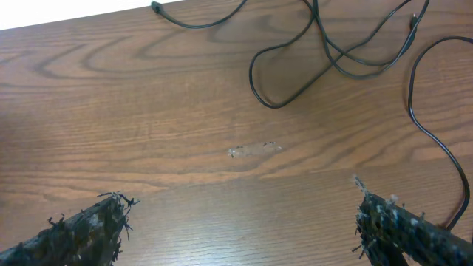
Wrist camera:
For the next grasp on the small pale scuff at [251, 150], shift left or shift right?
right
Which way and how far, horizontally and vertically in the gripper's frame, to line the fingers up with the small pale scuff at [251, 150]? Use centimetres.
2.5 to the right and 11.0 down
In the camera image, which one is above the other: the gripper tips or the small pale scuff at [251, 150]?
the small pale scuff at [251, 150]
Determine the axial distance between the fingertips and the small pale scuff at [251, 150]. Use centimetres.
25.7
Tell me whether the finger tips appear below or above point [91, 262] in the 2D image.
above
